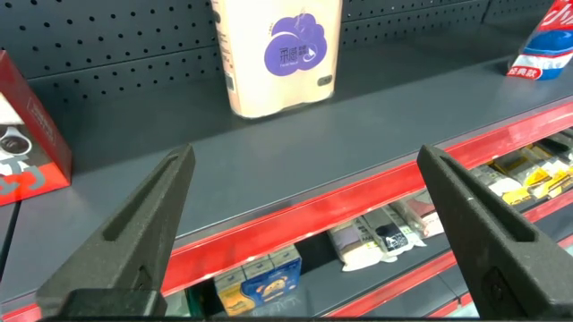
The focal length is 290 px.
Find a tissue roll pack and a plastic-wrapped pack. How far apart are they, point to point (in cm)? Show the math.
Tissue roll pack: pixel (277, 34), depth: about 34.0 cm
Plastic-wrapped pack: pixel (414, 207), depth: about 73.3 cm
Difference in the image plane: about 42.1 cm
Depth difference = 73.3 - 34.0 = 39.3 cm
Distance = sqrt(difference in the image plane^2 + depth difference^2) = sqrt(42.1^2 + 39.3^2) = 57.6 cm
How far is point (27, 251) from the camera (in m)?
0.27
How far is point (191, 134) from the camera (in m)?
0.38
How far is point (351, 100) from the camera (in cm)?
43.2
